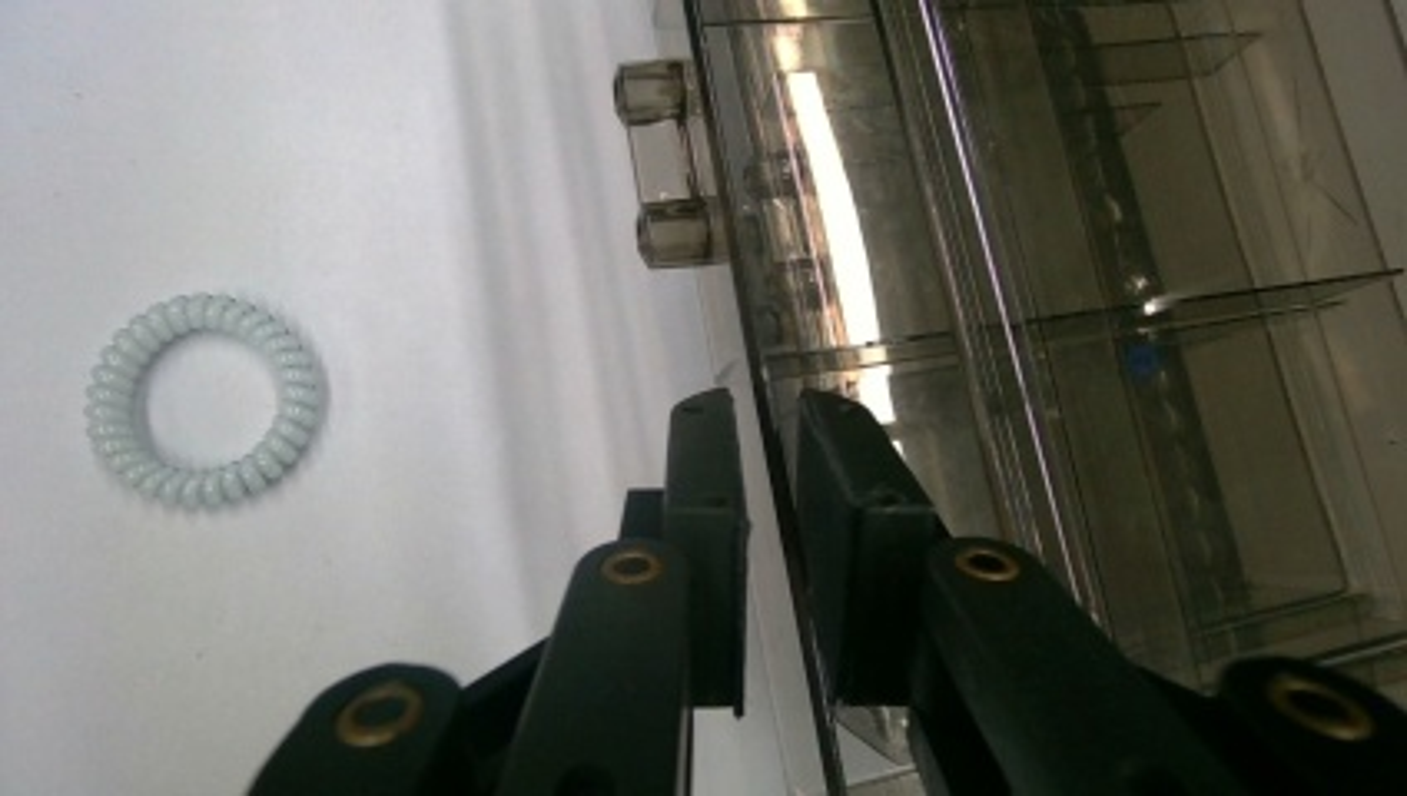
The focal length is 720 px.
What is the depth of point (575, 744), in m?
0.050
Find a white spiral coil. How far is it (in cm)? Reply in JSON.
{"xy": [207, 489], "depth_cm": 17.6}
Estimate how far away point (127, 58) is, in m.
0.194
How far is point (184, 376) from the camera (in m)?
0.183
